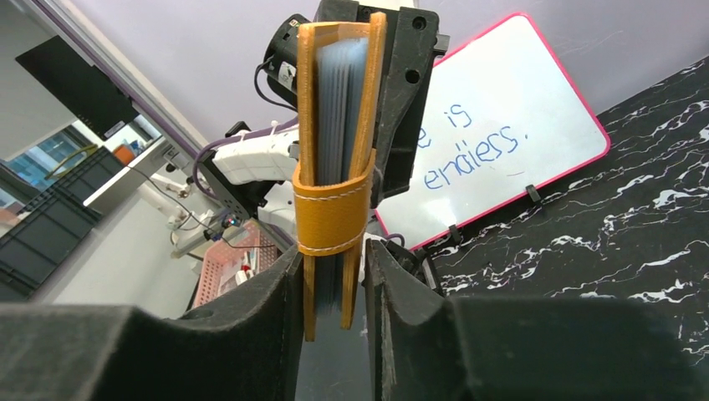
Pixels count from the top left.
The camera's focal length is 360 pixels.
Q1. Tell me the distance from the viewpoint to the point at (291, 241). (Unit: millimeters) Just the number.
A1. 851

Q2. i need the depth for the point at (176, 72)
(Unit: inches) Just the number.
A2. 26.6

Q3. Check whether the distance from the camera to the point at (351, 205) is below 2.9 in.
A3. no

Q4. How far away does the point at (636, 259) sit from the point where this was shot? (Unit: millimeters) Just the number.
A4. 480

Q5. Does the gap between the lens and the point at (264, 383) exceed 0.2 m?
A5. no

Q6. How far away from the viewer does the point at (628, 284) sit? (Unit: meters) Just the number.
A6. 0.464

